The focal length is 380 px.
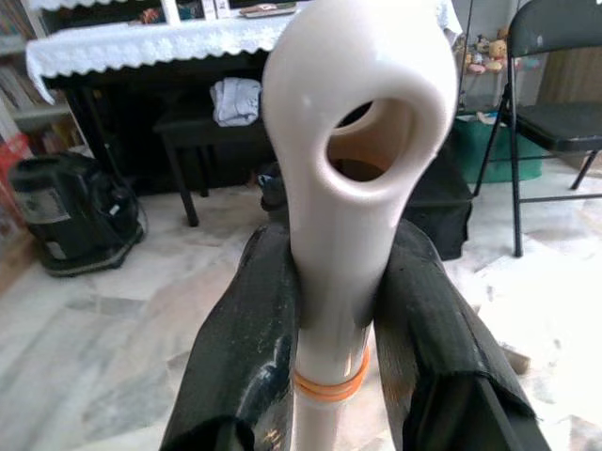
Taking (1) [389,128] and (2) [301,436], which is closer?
(1) [389,128]

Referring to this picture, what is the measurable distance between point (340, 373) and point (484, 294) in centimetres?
118.7

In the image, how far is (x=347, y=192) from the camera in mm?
62

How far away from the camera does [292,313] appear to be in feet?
0.221

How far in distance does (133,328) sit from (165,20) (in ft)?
3.425

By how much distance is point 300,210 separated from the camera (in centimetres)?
6.8

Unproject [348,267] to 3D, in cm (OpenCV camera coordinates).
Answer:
(0.9, 0.8, 7.3)

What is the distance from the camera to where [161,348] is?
107.4 cm

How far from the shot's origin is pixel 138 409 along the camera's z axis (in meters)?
0.931

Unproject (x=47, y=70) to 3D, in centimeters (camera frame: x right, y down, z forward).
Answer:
(-85.8, -51.4, 128.2)

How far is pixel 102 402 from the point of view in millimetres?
952

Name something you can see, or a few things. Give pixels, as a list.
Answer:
- broom handle [350, 178]

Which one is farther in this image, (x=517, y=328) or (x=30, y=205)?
(x=30, y=205)

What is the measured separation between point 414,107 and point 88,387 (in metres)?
1.178

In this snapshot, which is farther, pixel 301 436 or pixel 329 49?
pixel 301 436

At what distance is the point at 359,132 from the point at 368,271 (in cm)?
2.7

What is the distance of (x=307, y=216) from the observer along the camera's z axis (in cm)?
6.8

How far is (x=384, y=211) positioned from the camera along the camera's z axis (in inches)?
2.62
